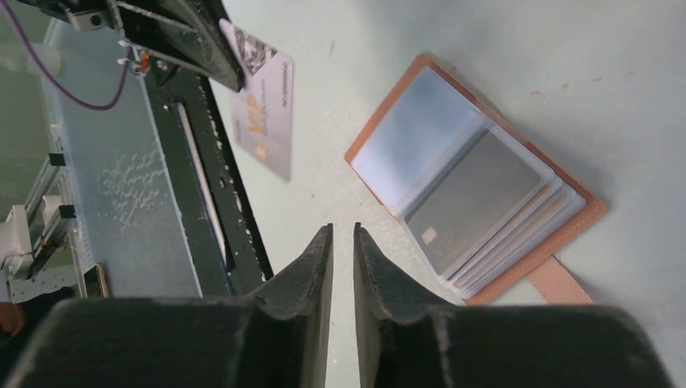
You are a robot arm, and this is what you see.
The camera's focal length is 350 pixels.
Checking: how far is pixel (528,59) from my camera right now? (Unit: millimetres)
216 millimeters

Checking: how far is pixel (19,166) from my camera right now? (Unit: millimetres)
1318 millimeters

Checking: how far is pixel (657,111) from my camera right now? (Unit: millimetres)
181 millimeters

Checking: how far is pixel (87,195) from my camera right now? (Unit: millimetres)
671 millimeters

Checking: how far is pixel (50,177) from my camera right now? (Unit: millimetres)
774 millimeters

